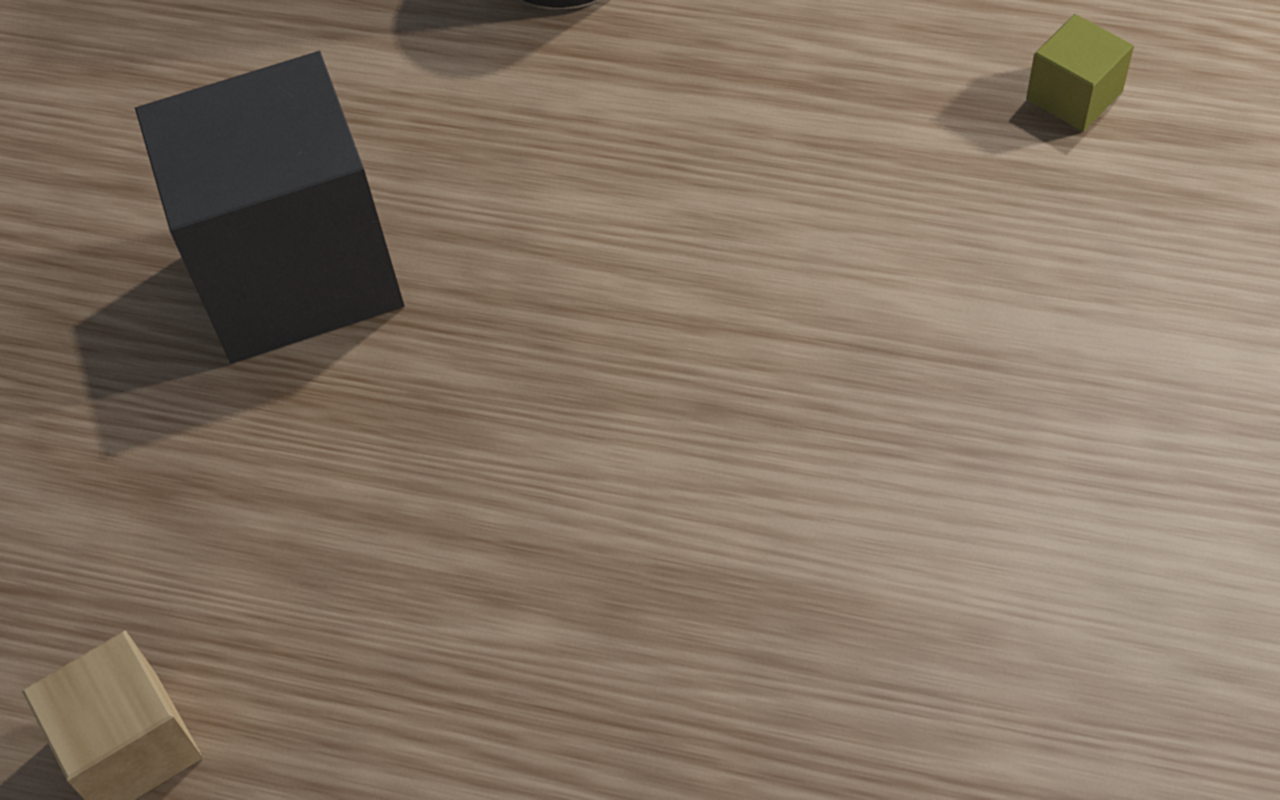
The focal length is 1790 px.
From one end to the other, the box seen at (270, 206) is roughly 11.8 cm.
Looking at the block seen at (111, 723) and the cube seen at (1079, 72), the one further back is the cube.
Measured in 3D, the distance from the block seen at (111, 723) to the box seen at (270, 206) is 21.2 cm.
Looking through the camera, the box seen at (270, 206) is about 72.3 cm away.
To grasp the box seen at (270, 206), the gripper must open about 8.0 cm.
